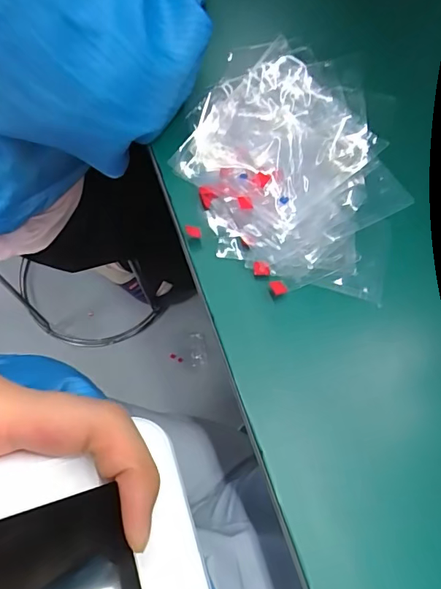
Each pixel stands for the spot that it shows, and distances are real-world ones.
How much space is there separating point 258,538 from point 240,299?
0.171m

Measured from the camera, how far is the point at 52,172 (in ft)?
1.596

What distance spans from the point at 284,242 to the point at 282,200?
29mm

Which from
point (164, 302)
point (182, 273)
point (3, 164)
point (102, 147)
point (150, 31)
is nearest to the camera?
point (150, 31)

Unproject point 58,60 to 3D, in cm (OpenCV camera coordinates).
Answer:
(-9.0, -13.0, 25.0)

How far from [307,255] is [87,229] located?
1.219 ft

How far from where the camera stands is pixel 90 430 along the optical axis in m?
0.141

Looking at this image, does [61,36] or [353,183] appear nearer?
[61,36]

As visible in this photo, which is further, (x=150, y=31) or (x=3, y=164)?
(x=3, y=164)

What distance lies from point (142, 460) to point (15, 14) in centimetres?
23.6

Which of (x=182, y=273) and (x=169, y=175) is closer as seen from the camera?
(x=169, y=175)

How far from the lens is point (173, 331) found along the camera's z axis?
1.071 m

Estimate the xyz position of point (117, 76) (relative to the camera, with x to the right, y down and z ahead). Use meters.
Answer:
(-0.059, -0.125, 0.258)

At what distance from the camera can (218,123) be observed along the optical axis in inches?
12.23

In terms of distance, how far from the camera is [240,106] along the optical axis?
1.002 feet

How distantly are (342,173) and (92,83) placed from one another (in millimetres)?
159

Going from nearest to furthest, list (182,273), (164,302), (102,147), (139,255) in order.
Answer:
(102,147)
(139,255)
(182,273)
(164,302)

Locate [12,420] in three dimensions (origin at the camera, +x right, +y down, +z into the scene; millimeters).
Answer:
(-65, 39, 141)

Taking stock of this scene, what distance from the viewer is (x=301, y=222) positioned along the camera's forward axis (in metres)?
0.280

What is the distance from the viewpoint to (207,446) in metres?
0.437

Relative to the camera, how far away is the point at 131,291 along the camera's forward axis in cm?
104.7

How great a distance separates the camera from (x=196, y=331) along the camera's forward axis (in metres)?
1.067

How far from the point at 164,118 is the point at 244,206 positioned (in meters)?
0.079
